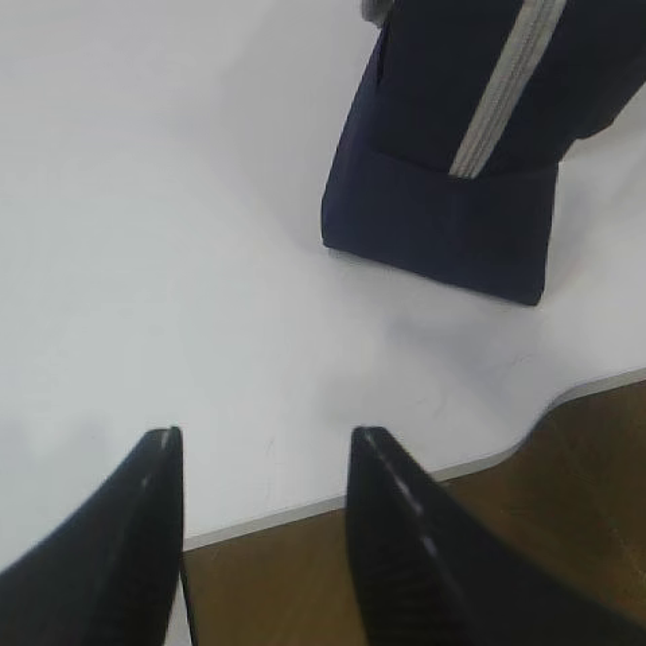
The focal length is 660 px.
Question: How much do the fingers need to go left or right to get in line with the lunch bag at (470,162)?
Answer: right by 101 mm

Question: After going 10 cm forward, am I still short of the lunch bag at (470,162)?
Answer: yes

